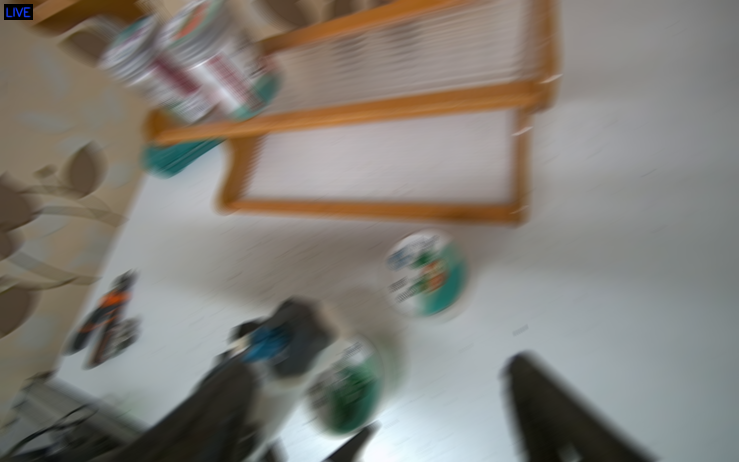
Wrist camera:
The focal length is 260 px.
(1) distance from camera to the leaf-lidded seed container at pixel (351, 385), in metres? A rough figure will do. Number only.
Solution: 0.24
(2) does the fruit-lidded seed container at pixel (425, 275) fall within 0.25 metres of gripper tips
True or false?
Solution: true
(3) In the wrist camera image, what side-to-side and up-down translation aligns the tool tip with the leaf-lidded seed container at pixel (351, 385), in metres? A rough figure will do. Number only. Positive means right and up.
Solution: -0.02, -0.14
